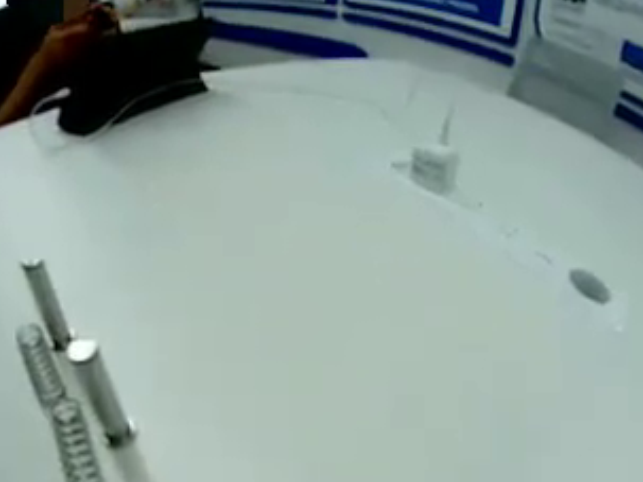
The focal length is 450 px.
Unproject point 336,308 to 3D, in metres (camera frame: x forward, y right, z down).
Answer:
(0.255, 0.009, 0.039)

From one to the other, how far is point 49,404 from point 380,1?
273.0cm

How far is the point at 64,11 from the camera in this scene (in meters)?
0.733

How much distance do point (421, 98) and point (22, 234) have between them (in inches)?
24.38

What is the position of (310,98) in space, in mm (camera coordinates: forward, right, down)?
(634, -11, -210)

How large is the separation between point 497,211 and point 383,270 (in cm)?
16.6

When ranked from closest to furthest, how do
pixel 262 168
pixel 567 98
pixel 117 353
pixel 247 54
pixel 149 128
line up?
1. pixel 117 353
2. pixel 262 168
3. pixel 149 128
4. pixel 567 98
5. pixel 247 54

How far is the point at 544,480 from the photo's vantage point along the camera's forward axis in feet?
0.560

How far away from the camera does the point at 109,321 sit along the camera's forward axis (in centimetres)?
22.8

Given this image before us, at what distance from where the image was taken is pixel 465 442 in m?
0.186

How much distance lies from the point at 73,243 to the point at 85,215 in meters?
0.041

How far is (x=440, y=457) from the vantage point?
0.178 meters

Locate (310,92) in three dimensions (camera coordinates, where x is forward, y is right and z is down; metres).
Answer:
(0.662, -0.011, -0.230)

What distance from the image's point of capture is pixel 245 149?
44.6 cm

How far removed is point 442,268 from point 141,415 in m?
0.214

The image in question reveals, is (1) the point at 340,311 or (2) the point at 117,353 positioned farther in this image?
(1) the point at 340,311

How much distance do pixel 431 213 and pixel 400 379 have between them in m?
0.186

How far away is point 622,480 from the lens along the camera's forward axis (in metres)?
0.170

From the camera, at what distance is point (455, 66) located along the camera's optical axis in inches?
86.61

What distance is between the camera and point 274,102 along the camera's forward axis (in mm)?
601

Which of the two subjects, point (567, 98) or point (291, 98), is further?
point (567, 98)

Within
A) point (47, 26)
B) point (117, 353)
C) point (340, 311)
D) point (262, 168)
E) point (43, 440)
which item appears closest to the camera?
point (43, 440)

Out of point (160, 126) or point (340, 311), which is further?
point (160, 126)
